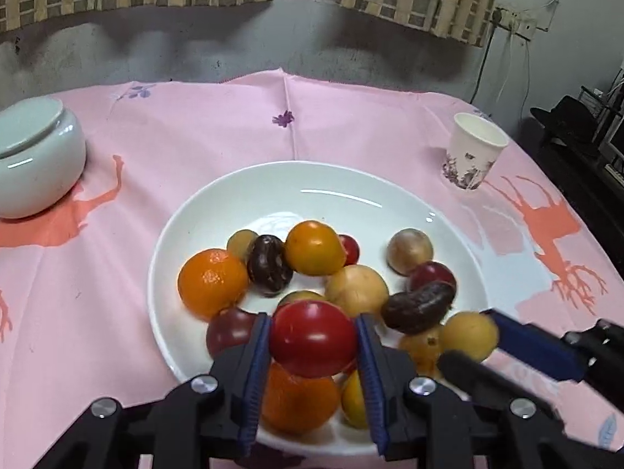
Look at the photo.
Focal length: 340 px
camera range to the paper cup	331 millimeters.
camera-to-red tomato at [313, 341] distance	106 millimeters.
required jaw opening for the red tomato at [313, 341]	29 millimeters.
